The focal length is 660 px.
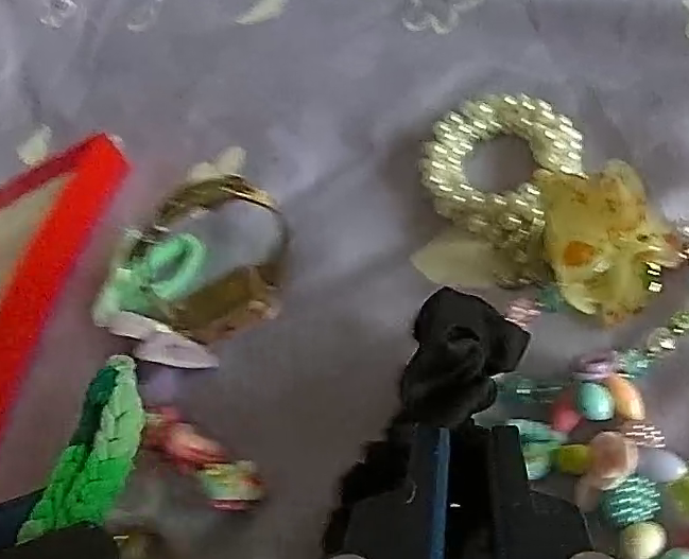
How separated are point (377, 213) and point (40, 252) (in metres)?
0.18

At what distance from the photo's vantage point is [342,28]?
336mm

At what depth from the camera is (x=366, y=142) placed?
0.885 ft

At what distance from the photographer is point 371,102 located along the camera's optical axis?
28.4 cm

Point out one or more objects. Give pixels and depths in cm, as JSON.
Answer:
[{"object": "black ruffled fabric scrunchie", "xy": [445, 363], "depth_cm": 14.0}]

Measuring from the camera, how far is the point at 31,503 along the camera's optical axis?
0.17m

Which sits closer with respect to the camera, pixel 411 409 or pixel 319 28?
pixel 411 409

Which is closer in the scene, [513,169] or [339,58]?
[513,169]

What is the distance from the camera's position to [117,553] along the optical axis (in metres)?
0.17

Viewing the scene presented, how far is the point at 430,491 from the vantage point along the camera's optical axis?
0.10 metres

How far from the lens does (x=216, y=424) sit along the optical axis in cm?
21.4

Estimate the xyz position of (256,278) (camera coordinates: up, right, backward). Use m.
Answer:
(0.000, -0.034, -0.250)

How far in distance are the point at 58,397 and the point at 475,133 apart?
206 millimetres

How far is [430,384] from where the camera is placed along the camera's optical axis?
141 mm

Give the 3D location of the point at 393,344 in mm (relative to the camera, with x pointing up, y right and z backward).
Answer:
(-20, 15, -200)

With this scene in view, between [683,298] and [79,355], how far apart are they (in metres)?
0.24

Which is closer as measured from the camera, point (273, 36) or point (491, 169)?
point (491, 169)

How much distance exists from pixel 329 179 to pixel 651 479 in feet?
0.58
